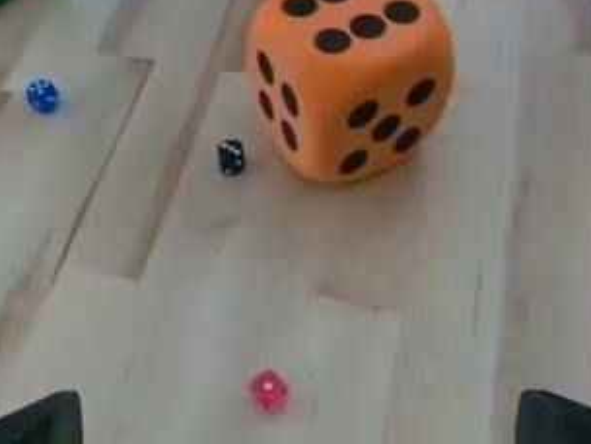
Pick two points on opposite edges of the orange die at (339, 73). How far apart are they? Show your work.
True span ≈ 10.0 cm
Opposite edges: (261, 113), (445, 20)
Apparent span = √((445 − 261)² + (113 − 20)²) = 206 px
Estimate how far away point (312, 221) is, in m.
0.334
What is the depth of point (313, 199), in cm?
34.0
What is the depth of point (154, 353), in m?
0.302
